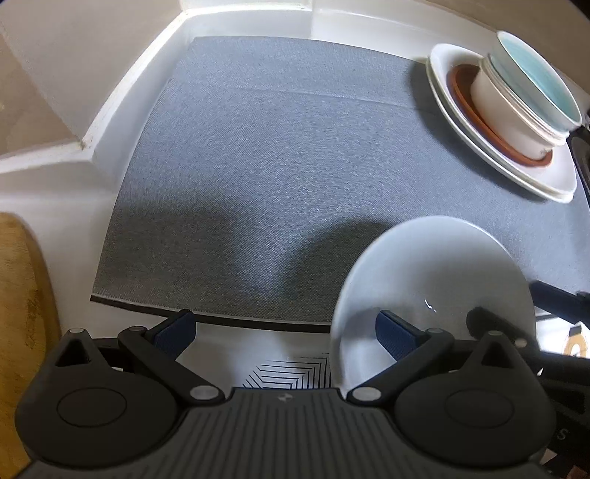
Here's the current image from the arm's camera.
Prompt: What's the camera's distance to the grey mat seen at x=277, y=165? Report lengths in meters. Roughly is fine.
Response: Seen from the camera, the grey mat seen at x=277, y=165 lies at a depth of 0.19 meters.

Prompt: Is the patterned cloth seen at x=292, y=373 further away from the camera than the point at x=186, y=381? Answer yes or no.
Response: yes

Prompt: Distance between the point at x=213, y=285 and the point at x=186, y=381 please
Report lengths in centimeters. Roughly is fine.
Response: A string stretched from the point at x=213, y=285 to the point at x=186, y=381 would measure 10 centimeters.

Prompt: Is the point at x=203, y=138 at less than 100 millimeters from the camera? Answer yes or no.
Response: no

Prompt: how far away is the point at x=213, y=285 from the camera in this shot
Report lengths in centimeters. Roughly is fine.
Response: From the viewpoint of this photo, the point at x=213, y=285 is 16 centimeters away.

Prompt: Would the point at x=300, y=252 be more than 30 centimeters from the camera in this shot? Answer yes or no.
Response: no

